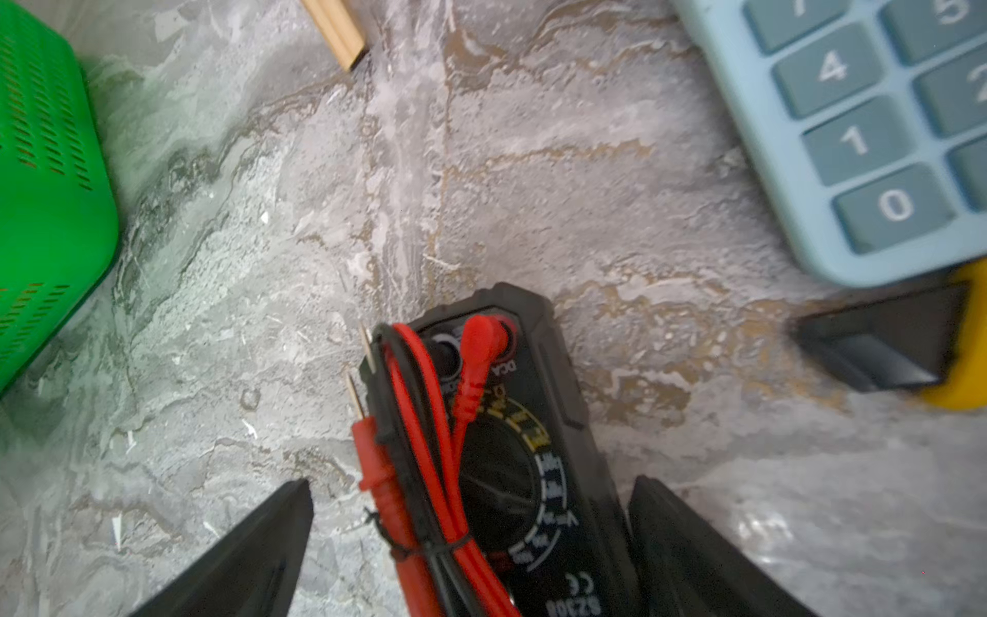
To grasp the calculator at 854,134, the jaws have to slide right.
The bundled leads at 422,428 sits three centimetres from the gripper's fingertips.
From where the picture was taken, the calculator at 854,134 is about nine centimetres away.
